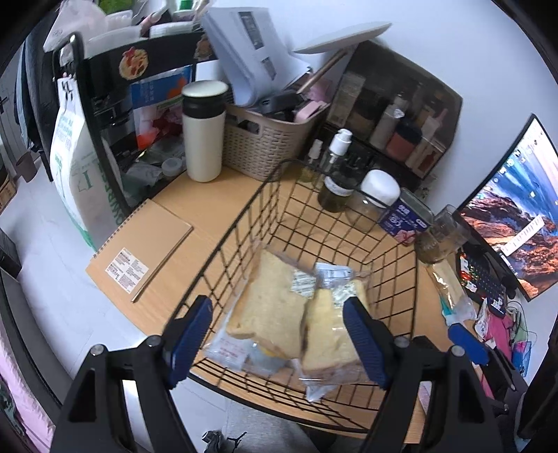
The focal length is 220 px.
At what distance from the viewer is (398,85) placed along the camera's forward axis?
26.4cm

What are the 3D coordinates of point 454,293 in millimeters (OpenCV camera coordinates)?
(367, 125, 314)

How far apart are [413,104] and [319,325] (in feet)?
1.272

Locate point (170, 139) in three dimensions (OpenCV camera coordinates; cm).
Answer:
(-25.2, -22.2, 41.8)

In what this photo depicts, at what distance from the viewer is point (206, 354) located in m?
0.193

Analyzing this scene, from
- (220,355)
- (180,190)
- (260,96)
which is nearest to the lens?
(220,355)

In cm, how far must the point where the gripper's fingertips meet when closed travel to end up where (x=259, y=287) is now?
8.1

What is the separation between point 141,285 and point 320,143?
1.157ft

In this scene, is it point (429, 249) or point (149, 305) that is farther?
point (429, 249)

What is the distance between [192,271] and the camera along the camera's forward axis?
25.7cm

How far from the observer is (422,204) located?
13.54 inches

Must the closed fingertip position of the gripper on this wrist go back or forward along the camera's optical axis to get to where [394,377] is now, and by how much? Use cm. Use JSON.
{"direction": "back", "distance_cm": 7.7}

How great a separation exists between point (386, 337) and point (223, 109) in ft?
0.985

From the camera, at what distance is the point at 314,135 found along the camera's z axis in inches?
14.13

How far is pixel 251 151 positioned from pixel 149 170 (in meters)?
0.216

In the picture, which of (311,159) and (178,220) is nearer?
(178,220)

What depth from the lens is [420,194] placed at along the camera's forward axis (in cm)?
42.3

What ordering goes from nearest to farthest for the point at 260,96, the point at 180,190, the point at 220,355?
the point at 220,355 < the point at 260,96 < the point at 180,190

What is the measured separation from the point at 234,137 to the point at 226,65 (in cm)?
12.4

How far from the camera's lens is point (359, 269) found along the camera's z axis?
319mm

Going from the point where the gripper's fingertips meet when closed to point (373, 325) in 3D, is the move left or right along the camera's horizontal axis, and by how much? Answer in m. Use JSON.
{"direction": "right", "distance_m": 0.043}

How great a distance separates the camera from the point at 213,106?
0.231 meters

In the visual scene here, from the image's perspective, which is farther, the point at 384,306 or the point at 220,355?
the point at 384,306

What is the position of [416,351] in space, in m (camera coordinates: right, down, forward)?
(0.054, 0.046, 0.061)

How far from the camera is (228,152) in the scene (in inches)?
13.77

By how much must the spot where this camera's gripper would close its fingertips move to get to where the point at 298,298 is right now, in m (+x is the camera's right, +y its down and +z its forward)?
(0.022, 0.035, 0.092)

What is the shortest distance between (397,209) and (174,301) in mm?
383
